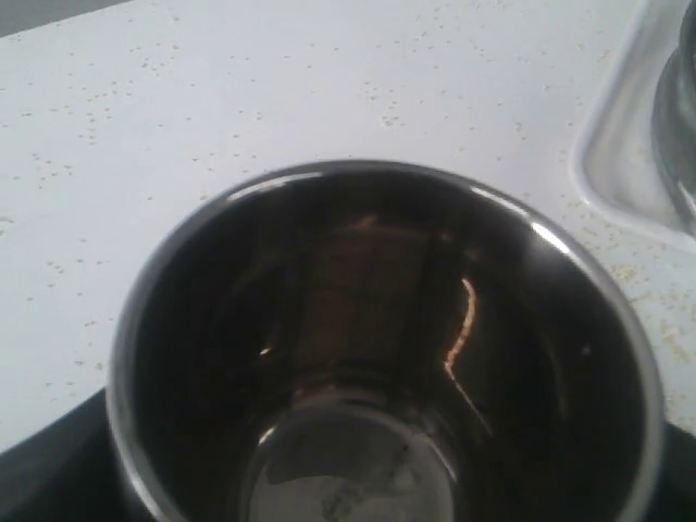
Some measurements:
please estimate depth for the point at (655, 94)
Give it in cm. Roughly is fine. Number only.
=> 25
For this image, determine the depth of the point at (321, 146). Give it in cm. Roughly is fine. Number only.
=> 28
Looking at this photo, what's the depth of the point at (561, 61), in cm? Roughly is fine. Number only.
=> 30
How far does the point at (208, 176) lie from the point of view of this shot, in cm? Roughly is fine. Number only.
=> 28
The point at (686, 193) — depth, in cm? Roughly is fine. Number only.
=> 22
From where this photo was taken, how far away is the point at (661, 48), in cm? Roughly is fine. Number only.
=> 29
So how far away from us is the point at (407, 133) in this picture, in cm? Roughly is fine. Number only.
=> 28
